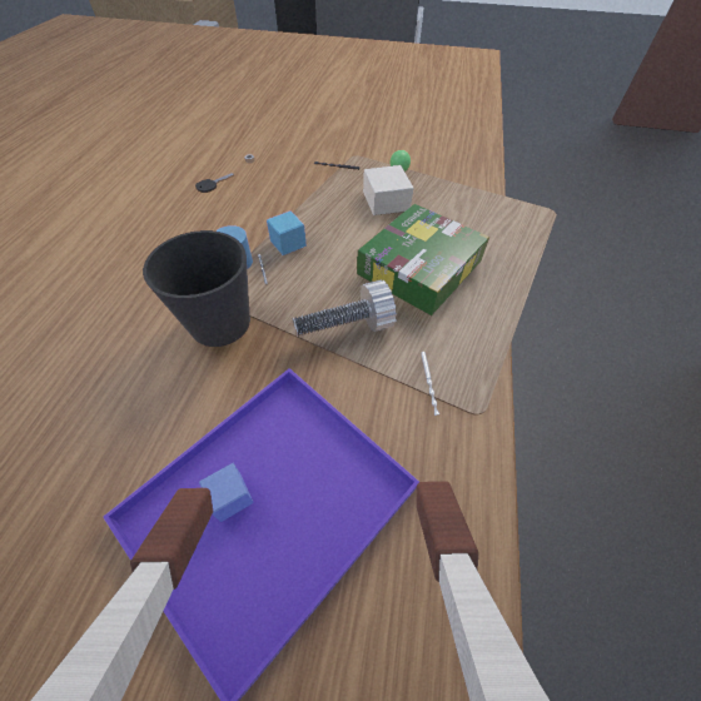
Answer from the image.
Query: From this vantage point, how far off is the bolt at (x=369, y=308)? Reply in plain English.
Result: It's roughly 0.375m from the lens.
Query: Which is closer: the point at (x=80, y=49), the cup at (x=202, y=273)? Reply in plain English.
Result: It looks like the cup at (x=202, y=273) is nearer.
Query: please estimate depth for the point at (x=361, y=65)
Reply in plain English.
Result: About 0.837m from the camera.
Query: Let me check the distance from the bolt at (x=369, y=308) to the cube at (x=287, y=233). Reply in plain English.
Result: Just about 0.148m.
